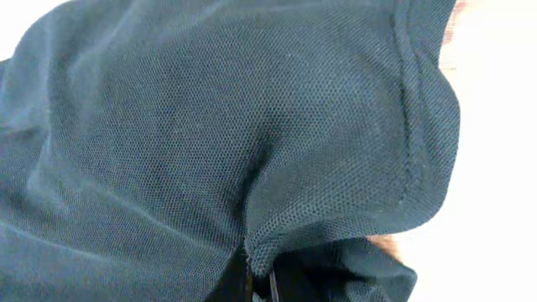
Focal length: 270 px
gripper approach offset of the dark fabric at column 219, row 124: 1.5 centimetres
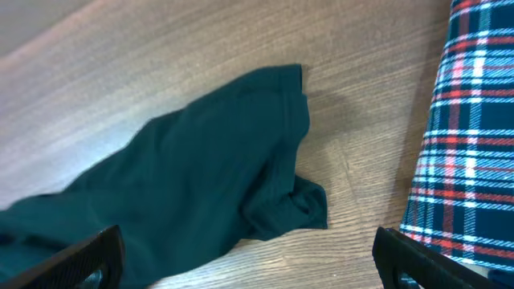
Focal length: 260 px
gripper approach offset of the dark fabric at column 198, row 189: 13.9 centimetres
